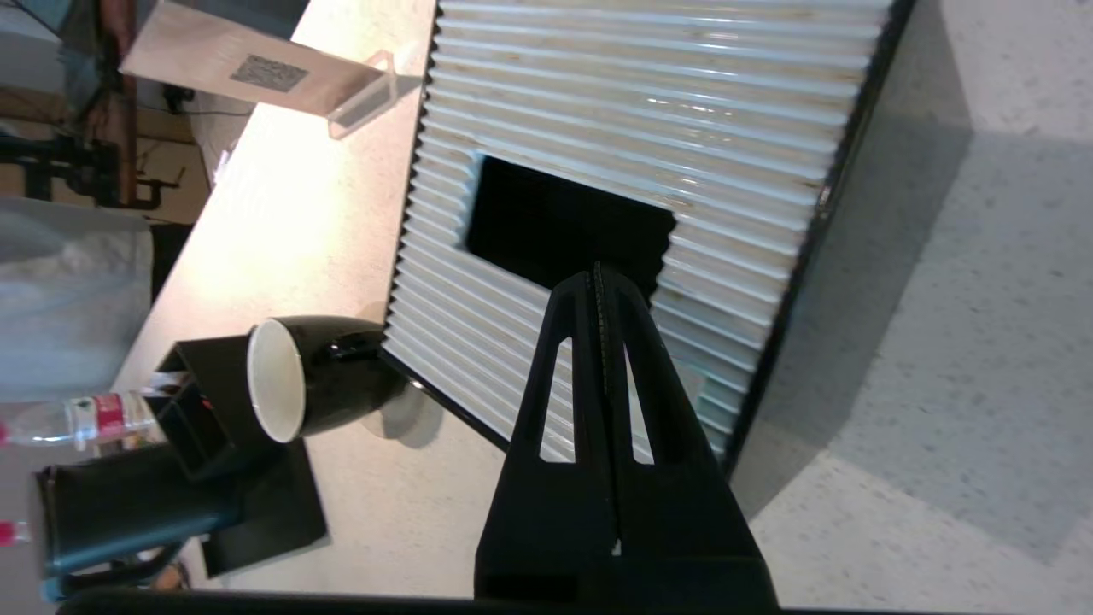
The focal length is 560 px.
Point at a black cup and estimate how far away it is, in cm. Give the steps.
Location: (320, 378)
Edges: (304, 316), (339, 425)
Span in the image = sqrt((339 - 304)**2 + (425 - 316)**2) = 114 px
True span ~ 8.3 cm
Distance from the camera = focal length * true span / span in the image = 560 * 8.3 / 114 = 40.8 cm
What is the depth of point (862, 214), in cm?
23.4
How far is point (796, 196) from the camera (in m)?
0.107
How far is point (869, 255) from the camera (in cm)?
23.4
